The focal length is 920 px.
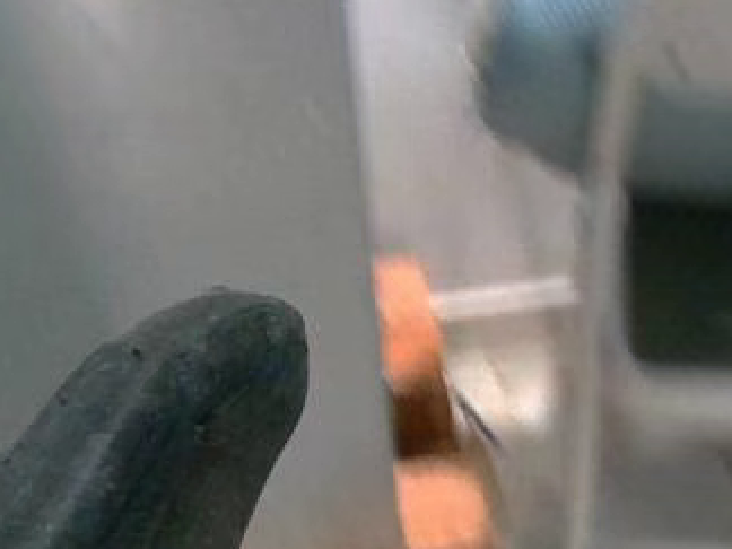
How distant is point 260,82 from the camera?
437 mm

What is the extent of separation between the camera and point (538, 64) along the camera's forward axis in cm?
50.4

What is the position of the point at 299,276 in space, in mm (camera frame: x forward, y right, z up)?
(501, -34, -1)

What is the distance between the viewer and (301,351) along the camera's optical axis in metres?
0.10

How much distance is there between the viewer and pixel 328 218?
484 millimetres

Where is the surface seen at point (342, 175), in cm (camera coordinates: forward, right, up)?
(47.1, -1.1, 5.0)

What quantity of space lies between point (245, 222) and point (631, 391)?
299mm

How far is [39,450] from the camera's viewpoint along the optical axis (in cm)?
7.1

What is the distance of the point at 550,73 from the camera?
1.655ft

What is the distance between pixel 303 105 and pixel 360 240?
0.08m

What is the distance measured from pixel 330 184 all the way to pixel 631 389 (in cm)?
27.5

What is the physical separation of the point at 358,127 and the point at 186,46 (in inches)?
3.51

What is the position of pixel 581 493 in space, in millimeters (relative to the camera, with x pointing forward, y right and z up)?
(658, 160, -163)

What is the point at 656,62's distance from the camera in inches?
17.86

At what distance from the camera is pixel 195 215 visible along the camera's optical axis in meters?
0.47

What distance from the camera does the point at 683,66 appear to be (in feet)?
1.48

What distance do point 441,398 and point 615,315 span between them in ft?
1.04
